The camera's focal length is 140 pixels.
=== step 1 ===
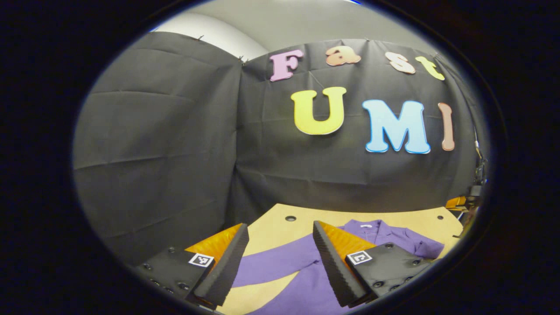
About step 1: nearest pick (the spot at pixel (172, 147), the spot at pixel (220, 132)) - the spot at pixel (172, 147)
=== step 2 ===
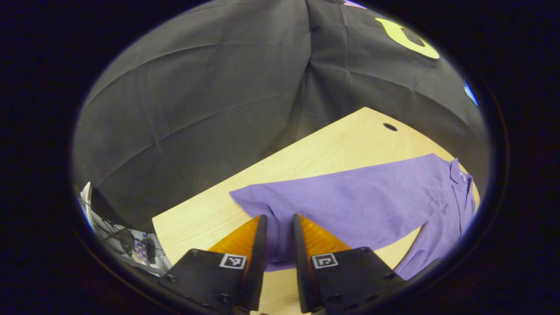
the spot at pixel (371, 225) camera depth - 0.138 m
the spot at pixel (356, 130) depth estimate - 0.371 m
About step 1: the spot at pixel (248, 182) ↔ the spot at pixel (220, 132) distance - 0.350 m
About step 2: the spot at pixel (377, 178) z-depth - 0.197 m
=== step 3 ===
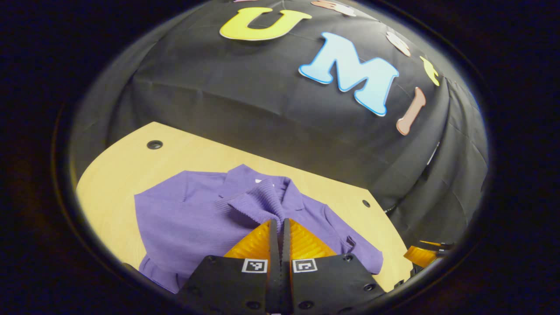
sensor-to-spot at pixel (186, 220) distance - 0.159 m
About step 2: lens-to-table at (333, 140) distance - 0.324 m
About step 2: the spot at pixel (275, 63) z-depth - 0.579 m
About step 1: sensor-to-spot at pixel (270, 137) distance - 0.685 m
